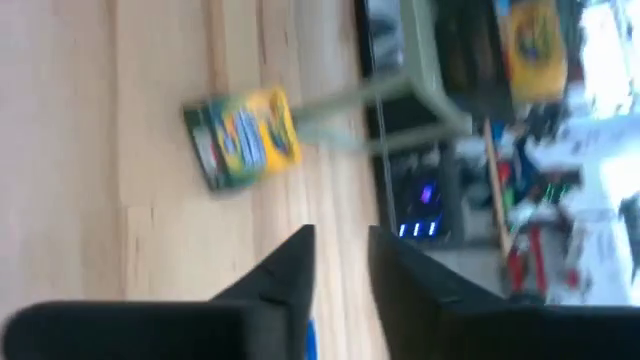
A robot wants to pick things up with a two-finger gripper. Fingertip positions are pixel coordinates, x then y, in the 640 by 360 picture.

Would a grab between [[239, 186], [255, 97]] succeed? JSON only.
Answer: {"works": false, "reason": "too_narrow"}

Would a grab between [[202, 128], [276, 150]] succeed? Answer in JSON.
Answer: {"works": false, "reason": "finger_hits_object"}

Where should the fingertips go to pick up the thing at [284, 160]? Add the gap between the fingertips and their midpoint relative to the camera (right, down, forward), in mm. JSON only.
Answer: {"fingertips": [[236, 90], [259, 188]], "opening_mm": 89, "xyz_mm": [-62, -38, 286]}

